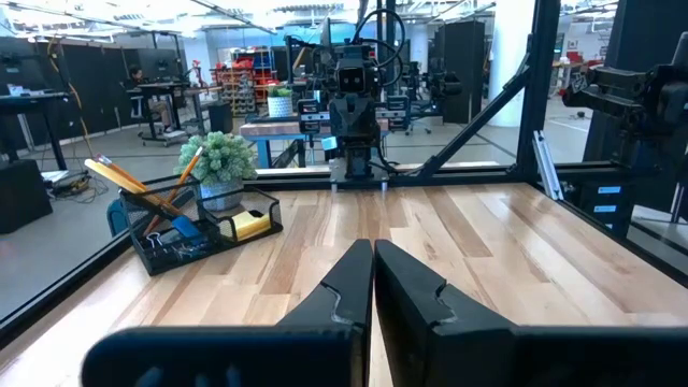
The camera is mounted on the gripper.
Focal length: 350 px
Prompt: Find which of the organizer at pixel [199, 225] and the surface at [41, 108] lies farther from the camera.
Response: the surface at [41, 108]

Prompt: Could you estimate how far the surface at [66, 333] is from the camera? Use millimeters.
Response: 367mm

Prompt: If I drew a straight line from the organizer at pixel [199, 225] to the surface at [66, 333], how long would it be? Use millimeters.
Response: 208mm

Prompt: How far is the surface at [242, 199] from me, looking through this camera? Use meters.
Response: 0.744m

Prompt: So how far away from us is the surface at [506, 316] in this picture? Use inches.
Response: 14.3in

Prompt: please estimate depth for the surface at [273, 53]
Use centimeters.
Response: 409.5cm

